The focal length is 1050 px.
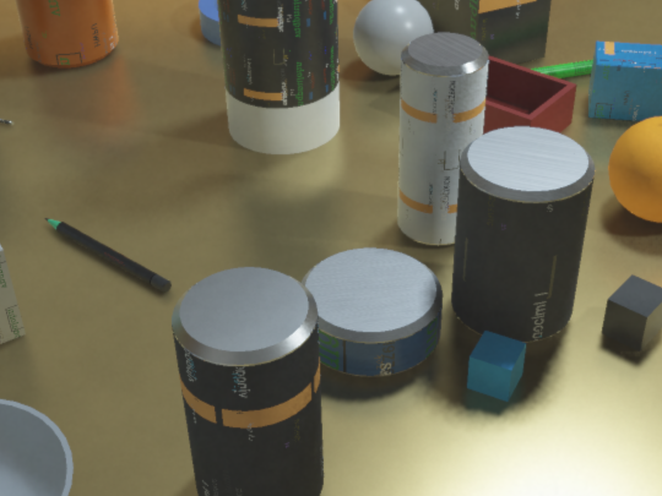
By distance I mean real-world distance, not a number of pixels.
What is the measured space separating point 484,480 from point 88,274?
296 millimetres

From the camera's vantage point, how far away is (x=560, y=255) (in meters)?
0.587

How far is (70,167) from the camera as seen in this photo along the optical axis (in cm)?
79.2

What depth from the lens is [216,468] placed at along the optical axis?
0.495 m

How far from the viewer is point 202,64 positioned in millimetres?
918

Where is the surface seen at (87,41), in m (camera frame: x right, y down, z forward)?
(-0.210, -0.179, 0.904)

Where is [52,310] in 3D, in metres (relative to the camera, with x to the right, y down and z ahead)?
(-0.176, 0.039, 0.660)

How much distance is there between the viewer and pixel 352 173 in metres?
0.777

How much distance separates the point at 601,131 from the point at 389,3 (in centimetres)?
19.9

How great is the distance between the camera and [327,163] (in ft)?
2.585

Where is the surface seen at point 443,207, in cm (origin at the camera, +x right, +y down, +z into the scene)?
(7.2, -2.6, 68.0)

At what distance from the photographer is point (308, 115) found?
2.574ft

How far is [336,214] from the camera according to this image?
2.412 feet

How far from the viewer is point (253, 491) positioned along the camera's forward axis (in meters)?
0.499
